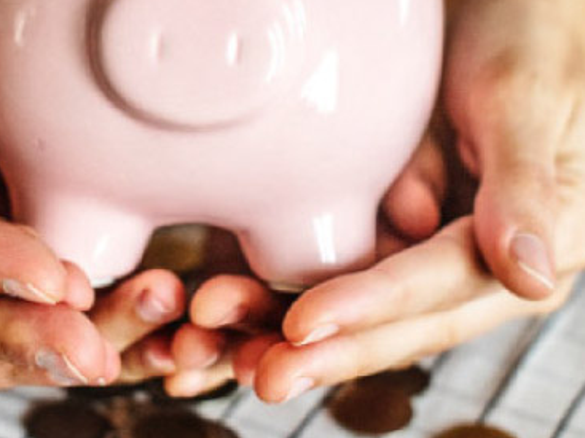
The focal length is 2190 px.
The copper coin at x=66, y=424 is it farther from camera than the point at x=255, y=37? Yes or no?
Yes.
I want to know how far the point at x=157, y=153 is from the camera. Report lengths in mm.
475
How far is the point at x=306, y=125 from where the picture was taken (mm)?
473
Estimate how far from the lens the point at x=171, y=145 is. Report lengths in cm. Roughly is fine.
47
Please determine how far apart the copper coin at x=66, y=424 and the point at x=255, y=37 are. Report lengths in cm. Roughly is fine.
12
